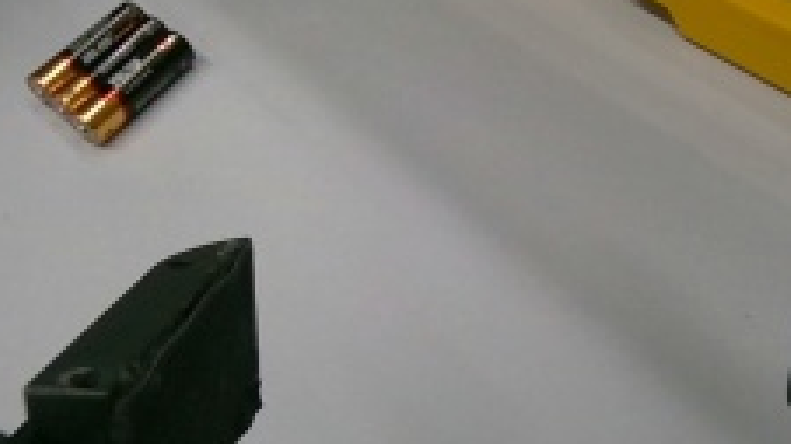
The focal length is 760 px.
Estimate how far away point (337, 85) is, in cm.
27.1
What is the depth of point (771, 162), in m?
0.233
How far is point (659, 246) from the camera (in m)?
0.217
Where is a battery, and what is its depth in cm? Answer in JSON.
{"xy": [138, 82], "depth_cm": 26.4}
